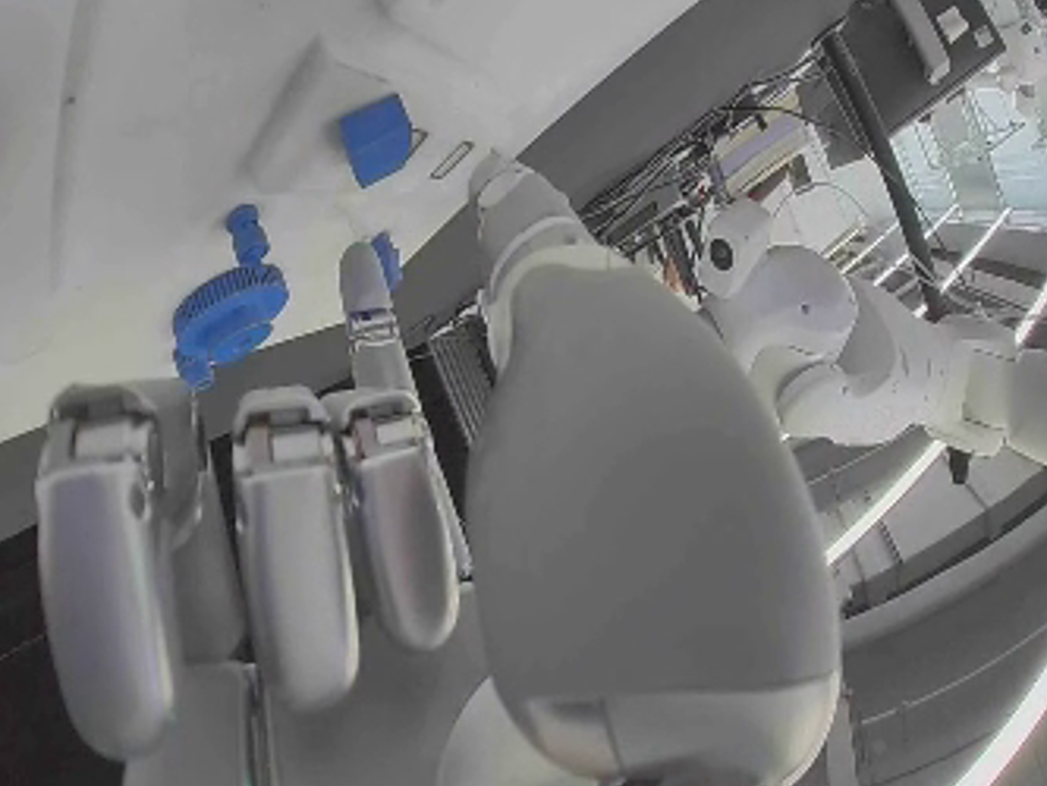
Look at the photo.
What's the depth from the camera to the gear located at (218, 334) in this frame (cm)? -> The gear located at (218, 334) sits about 18.1 cm away.
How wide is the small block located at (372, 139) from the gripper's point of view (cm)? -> Approximately 2.3 cm.
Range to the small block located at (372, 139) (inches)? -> Maybe 5.0 in.
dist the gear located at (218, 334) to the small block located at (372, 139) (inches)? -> ~4.7 in
